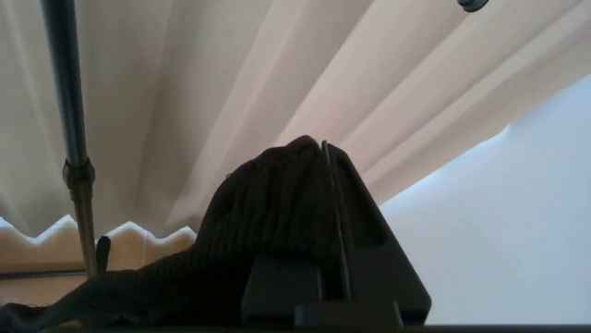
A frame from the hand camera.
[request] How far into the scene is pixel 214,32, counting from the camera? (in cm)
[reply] 47.4 cm.
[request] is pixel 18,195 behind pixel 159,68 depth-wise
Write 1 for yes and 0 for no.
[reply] 1
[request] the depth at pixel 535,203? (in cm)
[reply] 75.8 cm.
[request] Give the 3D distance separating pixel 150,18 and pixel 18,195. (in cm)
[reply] 62.8 cm.
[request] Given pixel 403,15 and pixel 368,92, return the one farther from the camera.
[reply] Pixel 368,92.
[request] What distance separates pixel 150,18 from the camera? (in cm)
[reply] 47.0 cm.
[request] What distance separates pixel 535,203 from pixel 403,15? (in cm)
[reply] 62.4 cm.
